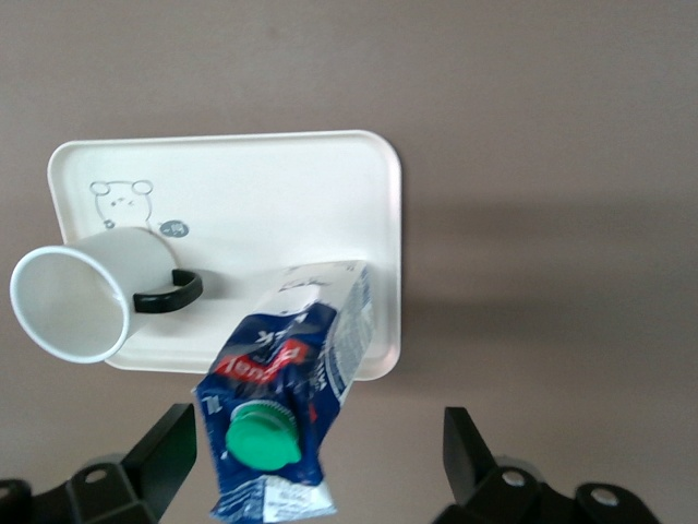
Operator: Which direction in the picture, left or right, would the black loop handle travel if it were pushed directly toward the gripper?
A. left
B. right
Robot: B
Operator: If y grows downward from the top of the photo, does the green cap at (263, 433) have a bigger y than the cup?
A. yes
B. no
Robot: A
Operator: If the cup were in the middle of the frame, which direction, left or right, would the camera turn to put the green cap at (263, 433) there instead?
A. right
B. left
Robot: A
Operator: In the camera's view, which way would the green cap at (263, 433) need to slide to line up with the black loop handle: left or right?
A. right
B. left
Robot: B
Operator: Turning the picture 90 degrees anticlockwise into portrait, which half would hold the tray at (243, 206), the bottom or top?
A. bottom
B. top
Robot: A
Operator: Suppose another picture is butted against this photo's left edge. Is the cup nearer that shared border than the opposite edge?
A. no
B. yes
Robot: B
